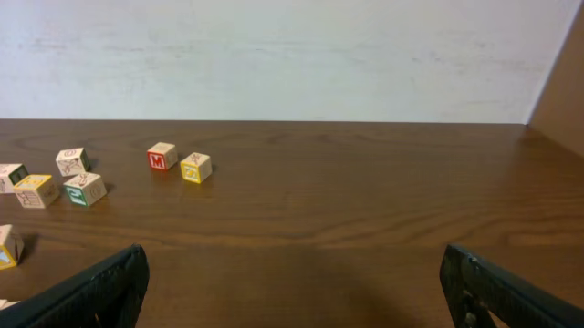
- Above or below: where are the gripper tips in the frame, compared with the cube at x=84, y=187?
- below
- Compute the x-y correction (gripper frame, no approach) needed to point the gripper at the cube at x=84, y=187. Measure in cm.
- left 25.0 centimeters, then down 10.4 centimeters
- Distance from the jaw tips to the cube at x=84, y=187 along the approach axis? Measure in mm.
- about 238 millimeters
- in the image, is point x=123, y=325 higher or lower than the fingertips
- lower
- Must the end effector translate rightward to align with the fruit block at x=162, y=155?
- no
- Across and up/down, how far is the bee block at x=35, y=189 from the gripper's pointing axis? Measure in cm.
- left 30.6 centimeters, then down 10.4 centimeters
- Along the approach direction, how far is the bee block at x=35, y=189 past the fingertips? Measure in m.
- about 0.231 meters
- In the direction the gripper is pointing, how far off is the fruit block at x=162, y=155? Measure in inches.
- about 12.5 inches
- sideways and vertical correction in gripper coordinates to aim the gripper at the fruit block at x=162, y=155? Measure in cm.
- left 18.4 centimeters, then down 9.5 centimeters
